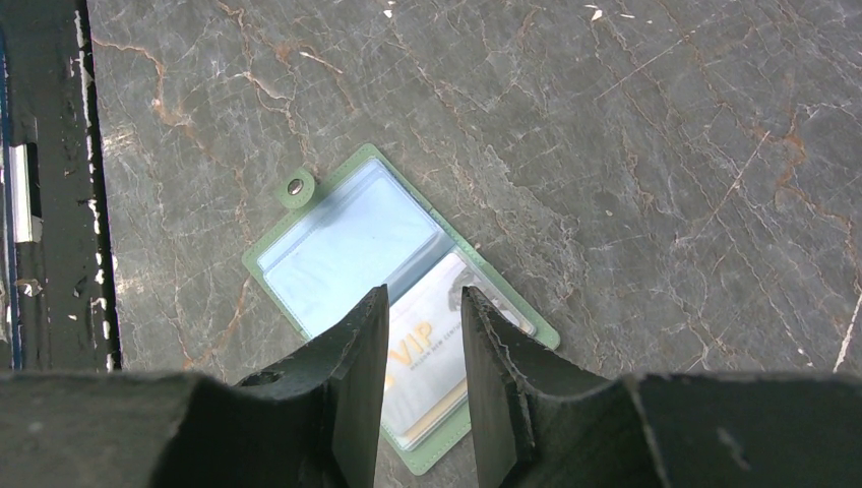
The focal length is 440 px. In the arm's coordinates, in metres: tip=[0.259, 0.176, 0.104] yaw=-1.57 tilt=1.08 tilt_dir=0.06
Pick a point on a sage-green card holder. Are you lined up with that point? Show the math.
Sage-green card holder: at (363, 236)
Where the gripper would land, going straight down: (442, 307)
Error right in the picture ≈ -0.044 m
Error up in the picture ≈ 0.039 m
Picture right, in the arm's axes = (cos(yaw), sin(yaw)) = (cos(-1.57), sin(-1.57)) = (0.001, -1.000)
Picture up, in the arm's axes = (-sin(yaw), cos(yaw)) = (1.000, 0.001)
Move = error right × picture right + error up × picture up = -0.044 × (0.001, -1.000) + 0.039 × (1.000, 0.001) = (0.039, 0.044) m
New position = tip + move = (0.259, 0.176) + (0.039, 0.044) = (0.298, 0.220) m
Length of the move = √(0.039² + 0.044²) = 0.059 m
Lined up (within 0.02 m)? 0.059 ≥ 0.02, so no
